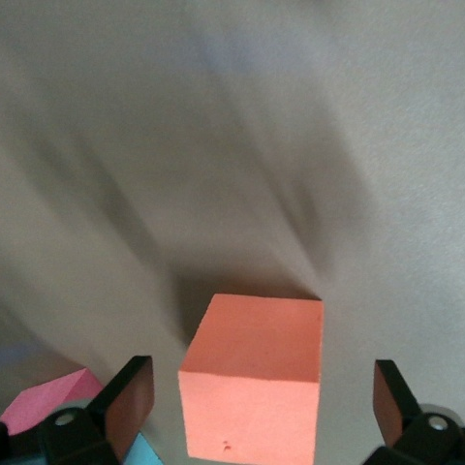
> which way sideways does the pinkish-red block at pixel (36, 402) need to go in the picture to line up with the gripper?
Right
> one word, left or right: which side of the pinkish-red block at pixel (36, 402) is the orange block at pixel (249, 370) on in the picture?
Right
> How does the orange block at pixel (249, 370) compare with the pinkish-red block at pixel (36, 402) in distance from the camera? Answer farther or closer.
Closer
